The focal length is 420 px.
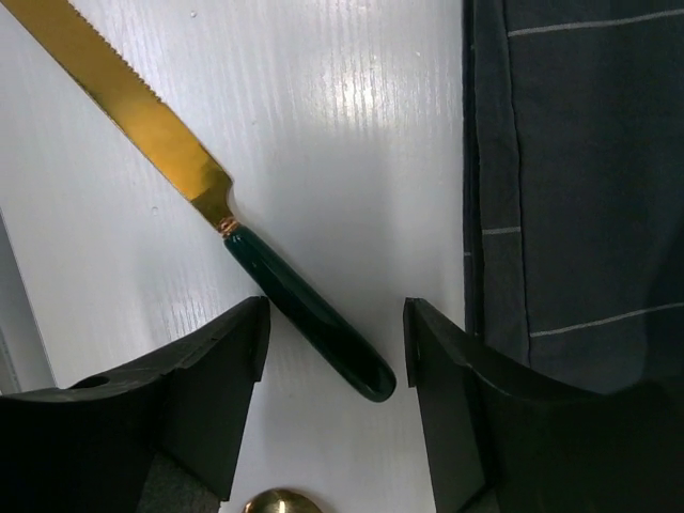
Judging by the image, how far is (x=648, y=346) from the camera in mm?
151

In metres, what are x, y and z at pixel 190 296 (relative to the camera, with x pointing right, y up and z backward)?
(-0.057, -0.015, -0.148)

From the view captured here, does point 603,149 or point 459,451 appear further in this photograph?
point 603,149

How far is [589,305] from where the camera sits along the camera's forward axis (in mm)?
145

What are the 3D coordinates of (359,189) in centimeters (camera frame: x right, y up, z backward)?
(0.3, 2.1, -14.2)

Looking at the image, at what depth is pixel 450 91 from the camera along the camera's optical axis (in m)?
0.136

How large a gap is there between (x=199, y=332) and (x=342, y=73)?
90mm

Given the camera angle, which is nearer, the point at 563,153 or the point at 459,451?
the point at 459,451

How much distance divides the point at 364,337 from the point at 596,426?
116mm

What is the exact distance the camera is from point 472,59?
0.431ft

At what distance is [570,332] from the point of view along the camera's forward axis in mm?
146

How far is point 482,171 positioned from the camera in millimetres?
134

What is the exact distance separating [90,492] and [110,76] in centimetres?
12.1

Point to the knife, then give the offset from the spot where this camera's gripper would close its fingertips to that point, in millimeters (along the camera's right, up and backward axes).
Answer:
(214, 198), offset (-40, 38, 9)

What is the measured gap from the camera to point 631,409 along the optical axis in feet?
0.117

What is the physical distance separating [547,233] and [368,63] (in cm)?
8.0

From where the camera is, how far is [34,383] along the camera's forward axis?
0.155 meters

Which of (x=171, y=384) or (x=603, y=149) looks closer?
(x=171, y=384)
